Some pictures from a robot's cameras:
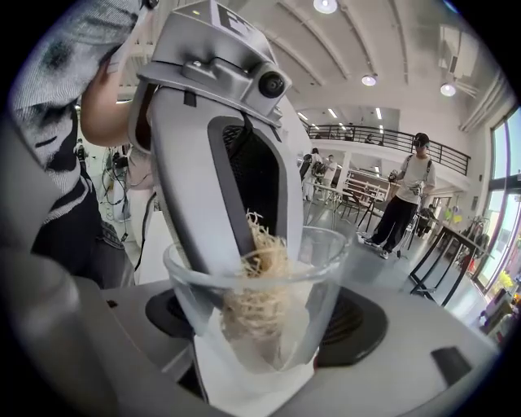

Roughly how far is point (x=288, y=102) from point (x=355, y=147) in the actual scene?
3.53 meters

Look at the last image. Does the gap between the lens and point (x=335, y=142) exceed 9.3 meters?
no

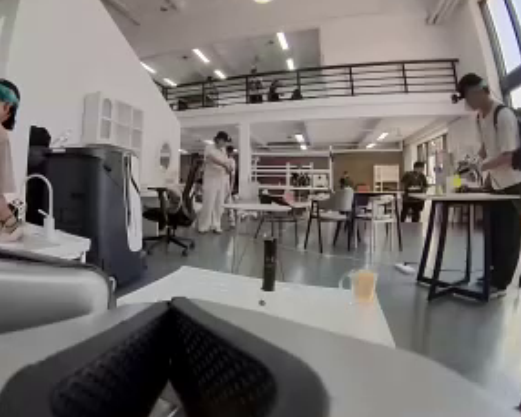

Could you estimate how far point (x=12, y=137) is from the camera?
1.22 meters

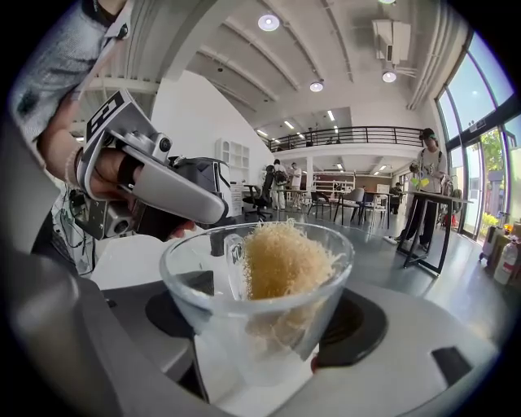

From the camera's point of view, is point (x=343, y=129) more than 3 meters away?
yes

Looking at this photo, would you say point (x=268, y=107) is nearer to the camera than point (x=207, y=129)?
no

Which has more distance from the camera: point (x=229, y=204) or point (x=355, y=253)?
point (x=229, y=204)

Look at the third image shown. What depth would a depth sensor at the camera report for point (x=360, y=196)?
2.02 meters

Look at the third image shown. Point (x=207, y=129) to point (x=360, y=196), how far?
3.61 meters

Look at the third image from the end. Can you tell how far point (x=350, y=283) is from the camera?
0.84 meters

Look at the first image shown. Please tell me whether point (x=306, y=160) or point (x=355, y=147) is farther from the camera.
point (x=355, y=147)

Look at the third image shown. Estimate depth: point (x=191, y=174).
1.33 meters

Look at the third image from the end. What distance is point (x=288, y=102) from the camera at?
2.83 meters

